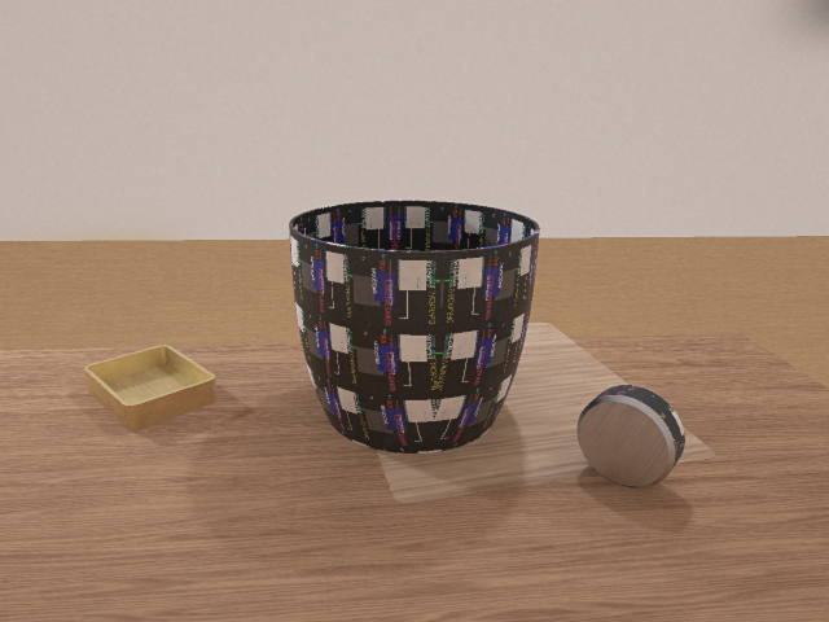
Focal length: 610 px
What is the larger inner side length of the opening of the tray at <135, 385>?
Roughly 4.7 inches.

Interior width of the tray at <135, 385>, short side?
Roughly 3.5 inches.

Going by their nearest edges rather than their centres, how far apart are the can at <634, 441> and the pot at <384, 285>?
Roughly 3.0 inches.

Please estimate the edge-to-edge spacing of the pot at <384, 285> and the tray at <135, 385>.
Roughly 4.3 inches.

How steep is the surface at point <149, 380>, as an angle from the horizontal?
Roughly 0 deg.

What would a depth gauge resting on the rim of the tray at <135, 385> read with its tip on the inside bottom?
Roughly 0.9 inches.

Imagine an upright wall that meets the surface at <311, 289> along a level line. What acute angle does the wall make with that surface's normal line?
Roughly 89 deg.

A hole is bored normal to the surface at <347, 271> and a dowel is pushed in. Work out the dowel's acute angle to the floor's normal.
Roughly 90 deg.

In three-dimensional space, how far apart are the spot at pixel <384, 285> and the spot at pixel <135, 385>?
Roughly 14.5 inches.

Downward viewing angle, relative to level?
Roughly 20 deg.

